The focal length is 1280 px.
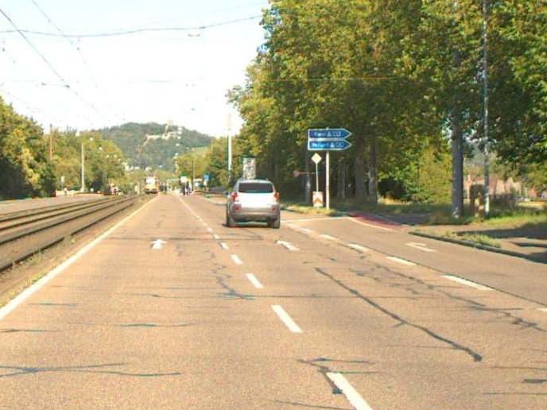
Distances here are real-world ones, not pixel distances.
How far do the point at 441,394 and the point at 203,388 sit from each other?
1.76 meters

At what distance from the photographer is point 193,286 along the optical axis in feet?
63.7

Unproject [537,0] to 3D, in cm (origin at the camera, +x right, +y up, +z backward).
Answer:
(830, 618, -4102)

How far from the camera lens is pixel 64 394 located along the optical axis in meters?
9.35

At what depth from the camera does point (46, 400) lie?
9.05m

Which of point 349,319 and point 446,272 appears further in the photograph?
point 446,272

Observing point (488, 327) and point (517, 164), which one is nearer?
point (488, 327)

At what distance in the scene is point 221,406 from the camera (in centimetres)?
891

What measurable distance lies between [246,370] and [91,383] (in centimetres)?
143

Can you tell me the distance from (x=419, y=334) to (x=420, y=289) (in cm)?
582

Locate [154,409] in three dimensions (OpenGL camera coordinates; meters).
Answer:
(-0.82, -1.35, -8.87)

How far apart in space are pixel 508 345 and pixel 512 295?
589 centimetres

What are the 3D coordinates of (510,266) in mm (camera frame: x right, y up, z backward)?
(4619, -1139, -25423)

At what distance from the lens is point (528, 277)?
71.6 ft

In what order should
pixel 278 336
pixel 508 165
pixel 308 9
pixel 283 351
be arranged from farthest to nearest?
pixel 308 9 > pixel 508 165 > pixel 278 336 > pixel 283 351

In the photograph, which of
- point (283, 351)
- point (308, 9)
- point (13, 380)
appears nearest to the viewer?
point (13, 380)

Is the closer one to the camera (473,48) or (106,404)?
(106,404)

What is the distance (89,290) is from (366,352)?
7.44 meters

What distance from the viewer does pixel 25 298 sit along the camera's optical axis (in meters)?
17.0

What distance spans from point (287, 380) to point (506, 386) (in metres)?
1.69

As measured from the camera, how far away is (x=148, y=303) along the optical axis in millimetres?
16624

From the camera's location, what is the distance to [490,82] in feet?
167

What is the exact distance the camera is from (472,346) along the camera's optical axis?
12.5 meters
